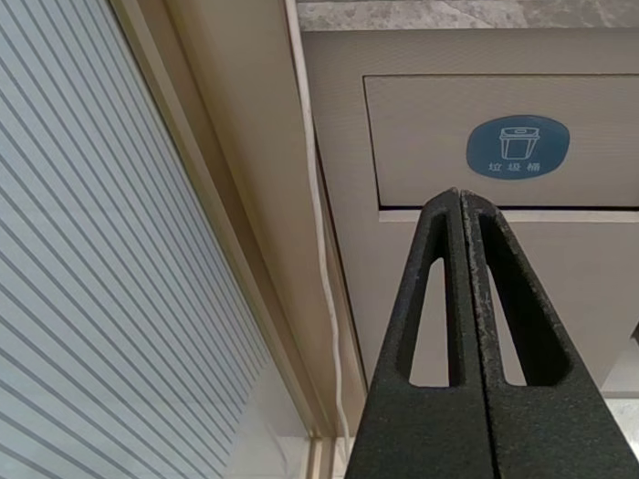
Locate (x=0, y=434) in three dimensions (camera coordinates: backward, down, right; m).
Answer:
(-0.308, 0.094, -0.151)

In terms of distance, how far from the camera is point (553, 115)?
521 millimetres

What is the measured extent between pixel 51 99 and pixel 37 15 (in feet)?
0.135

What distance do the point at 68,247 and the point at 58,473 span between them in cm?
12.4

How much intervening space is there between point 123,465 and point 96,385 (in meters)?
0.070

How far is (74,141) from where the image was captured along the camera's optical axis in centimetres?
34.8

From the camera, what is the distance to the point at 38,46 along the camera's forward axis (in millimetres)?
318

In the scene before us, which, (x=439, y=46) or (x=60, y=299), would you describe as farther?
(x=439, y=46)

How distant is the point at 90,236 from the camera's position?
0.369 meters

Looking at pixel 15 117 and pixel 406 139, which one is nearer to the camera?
pixel 15 117

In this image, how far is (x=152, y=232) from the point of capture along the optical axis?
1.434ft

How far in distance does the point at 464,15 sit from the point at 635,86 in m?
0.191

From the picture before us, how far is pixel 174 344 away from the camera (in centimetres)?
47.7

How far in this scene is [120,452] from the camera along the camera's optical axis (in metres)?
0.410

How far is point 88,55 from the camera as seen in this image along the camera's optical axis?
13.92 inches

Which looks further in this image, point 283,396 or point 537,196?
point 283,396

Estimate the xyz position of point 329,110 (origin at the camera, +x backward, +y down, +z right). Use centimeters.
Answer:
(-54.0, -11.6, 0.9)

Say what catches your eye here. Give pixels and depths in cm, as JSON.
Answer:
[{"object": "beige built-in trash bin", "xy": [536, 139], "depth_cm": 55.0}]
